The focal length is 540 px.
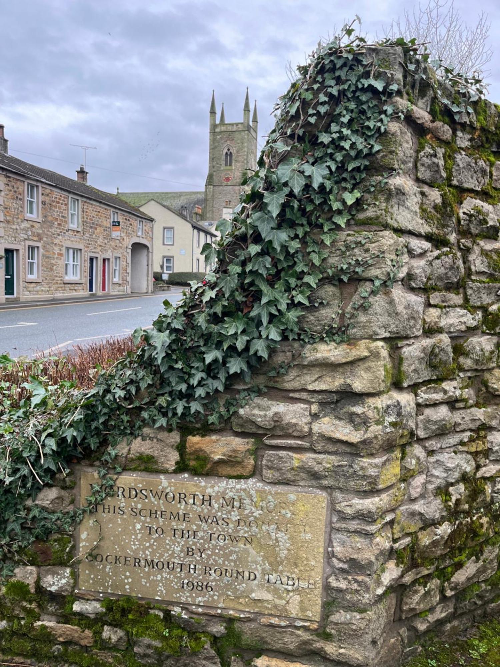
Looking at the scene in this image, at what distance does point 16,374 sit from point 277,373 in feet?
9.56

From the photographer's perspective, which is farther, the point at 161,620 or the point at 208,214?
the point at 208,214

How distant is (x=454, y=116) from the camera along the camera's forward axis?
335 cm

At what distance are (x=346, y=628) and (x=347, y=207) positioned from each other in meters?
2.21

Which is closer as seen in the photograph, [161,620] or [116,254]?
[161,620]

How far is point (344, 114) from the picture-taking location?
9.40ft

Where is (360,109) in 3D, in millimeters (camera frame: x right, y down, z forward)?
(584, -1186, 2885)

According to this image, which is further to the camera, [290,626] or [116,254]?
[116,254]

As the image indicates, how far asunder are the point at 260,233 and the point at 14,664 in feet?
9.42

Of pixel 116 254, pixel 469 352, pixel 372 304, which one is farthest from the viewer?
pixel 116 254

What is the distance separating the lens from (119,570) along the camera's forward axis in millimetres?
3135

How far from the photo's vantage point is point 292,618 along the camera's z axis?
2926mm

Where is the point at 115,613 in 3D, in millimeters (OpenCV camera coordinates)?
(-772, 1605, 3119)

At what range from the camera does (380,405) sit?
9.15 feet

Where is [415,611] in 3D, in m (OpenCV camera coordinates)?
(0.97, 1.62, 3.18)

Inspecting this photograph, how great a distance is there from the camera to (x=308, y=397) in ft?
9.40

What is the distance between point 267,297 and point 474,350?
1472mm

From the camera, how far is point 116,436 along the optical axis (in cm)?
308

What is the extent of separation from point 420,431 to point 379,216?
4.05 ft

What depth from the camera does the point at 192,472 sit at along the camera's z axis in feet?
9.93

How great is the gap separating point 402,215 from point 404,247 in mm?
173

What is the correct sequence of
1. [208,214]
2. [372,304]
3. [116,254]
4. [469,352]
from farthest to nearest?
[208,214], [116,254], [469,352], [372,304]

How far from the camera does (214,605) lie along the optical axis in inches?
119
